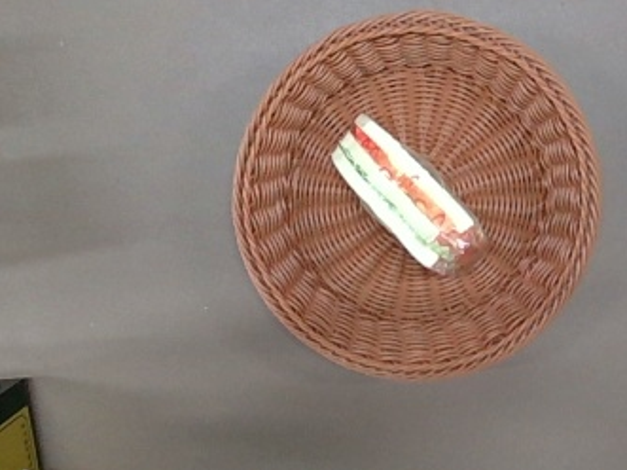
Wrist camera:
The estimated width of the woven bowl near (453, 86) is 28.9 cm.
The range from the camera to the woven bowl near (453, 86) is 61.4 cm.
